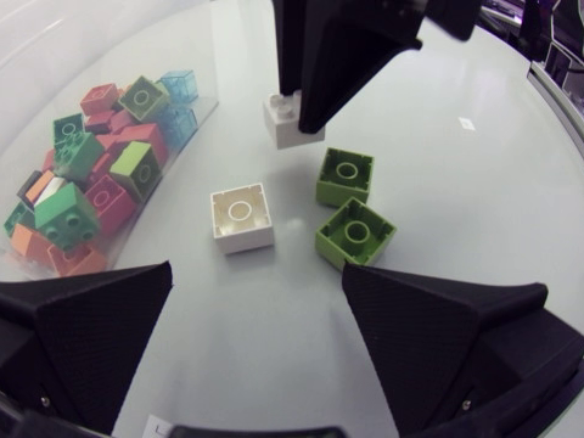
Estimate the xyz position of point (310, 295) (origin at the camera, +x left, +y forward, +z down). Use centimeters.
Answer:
(-1.1, 14.5, 4.1)

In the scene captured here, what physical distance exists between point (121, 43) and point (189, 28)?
76mm

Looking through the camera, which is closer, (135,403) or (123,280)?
(123,280)

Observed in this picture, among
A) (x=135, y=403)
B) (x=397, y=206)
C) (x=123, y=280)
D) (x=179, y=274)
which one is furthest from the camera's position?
(x=397, y=206)

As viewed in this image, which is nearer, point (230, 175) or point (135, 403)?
point (135, 403)

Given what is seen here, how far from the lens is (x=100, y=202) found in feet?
0.43

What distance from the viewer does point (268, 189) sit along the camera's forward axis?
18.6cm

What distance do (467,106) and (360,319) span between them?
27.5cm

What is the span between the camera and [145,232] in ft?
0.55

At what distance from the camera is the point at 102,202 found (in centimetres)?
13.3

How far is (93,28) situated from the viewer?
82mm

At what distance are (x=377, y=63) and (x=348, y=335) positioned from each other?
0.13 metres

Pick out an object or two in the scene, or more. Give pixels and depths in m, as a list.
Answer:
- loose white brick [242,218]: 0.149 m

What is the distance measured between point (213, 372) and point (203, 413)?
0.92 inches

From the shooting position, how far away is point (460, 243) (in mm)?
157

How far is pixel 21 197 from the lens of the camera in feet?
0.25

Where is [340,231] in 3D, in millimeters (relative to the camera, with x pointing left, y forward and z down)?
(-27, 152, 7)

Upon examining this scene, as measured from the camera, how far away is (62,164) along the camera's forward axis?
0.10 meters
